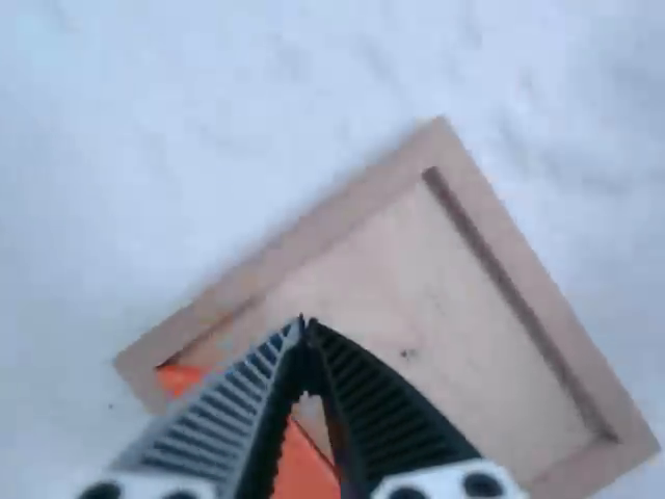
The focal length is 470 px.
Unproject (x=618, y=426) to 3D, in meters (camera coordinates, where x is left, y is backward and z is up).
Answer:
(-0.090, -0.148, -0.055)

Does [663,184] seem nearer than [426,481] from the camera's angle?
No

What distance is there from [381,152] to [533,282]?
0.06 m

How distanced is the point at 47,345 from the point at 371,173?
116mm

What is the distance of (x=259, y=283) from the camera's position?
0.14m

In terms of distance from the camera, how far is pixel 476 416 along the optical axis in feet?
0.49

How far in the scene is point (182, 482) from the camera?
0.246 feet

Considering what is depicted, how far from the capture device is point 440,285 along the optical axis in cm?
14.6

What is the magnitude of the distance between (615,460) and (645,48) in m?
0.13

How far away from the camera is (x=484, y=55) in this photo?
137mm

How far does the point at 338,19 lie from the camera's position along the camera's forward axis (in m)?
0.14

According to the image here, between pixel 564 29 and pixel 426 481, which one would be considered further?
pixel 564 29

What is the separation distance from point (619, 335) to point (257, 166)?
0.12 meters

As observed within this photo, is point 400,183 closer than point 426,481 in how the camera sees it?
No

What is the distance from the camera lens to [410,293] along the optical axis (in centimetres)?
14.6

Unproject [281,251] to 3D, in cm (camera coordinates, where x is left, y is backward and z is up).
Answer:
(1.5, -14.2, 0.0)

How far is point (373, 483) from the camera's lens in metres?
0.08

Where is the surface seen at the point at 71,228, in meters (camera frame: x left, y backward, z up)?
(0.081, -0.146, 0.007)

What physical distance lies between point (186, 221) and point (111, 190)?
0.080ft

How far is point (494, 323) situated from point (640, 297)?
0.151 ft

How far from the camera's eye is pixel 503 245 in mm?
143
